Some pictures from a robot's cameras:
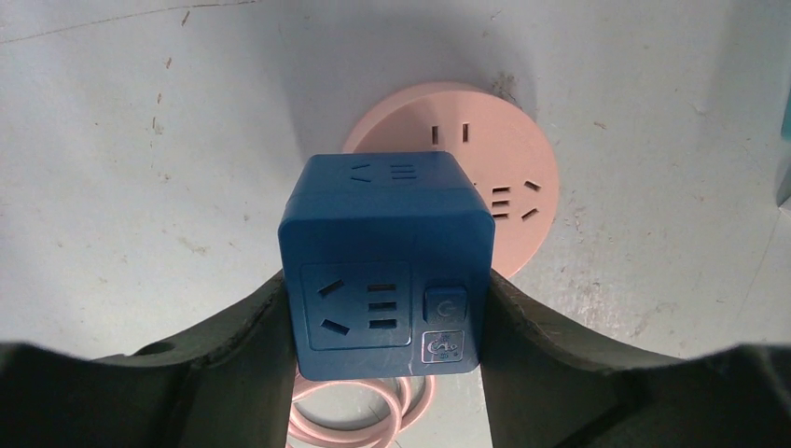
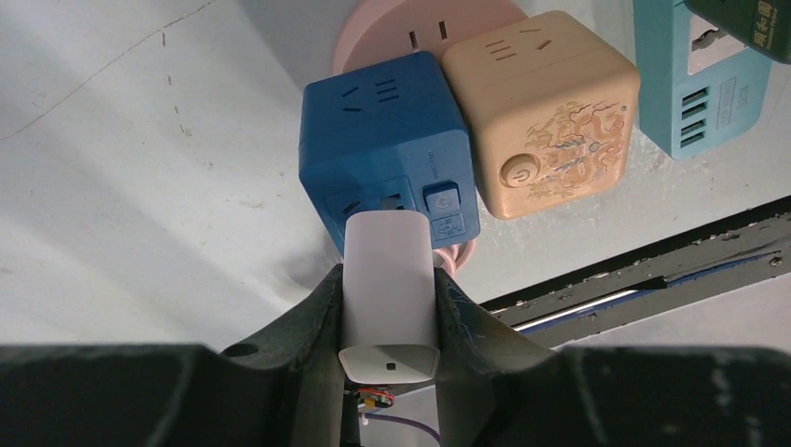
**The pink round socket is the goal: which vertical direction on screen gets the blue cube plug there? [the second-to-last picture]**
up

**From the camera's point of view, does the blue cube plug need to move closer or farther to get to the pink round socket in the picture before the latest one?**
farther

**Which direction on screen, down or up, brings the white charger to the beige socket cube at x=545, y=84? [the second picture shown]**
up

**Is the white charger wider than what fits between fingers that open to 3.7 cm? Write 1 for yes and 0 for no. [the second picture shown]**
0

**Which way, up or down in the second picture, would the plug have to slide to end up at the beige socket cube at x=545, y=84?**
up

